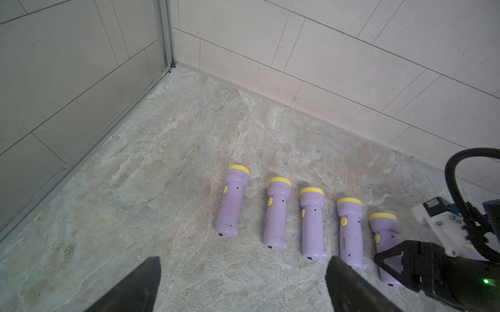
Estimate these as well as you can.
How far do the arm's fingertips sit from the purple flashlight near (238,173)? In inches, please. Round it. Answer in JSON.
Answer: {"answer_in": 9}
